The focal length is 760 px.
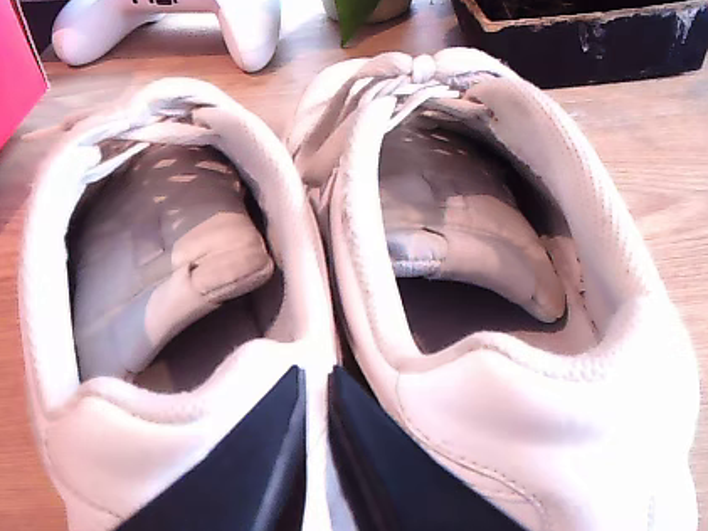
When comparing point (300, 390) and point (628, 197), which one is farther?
point (628, 197)

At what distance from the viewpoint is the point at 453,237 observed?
232 mm

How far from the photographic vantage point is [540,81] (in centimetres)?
41.7

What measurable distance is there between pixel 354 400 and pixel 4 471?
0.19m

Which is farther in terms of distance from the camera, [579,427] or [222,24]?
[222,24]

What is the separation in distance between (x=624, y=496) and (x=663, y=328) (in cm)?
3.9

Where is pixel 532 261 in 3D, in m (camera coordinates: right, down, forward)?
(0.054, -0.001, 0.238)

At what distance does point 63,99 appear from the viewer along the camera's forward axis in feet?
1.52

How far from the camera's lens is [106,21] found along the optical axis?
1.593 feet

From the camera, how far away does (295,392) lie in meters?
0.12

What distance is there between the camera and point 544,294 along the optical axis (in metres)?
0.24

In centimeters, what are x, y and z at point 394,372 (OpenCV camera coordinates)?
(0.9, 2.4, 17.2)

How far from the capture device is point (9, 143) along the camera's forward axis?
0.42 m

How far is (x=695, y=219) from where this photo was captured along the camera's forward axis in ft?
1.07

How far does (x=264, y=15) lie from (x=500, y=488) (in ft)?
1.18

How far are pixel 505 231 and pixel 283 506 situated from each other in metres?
0.15

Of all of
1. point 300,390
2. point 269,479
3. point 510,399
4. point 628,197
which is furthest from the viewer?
point 628,197
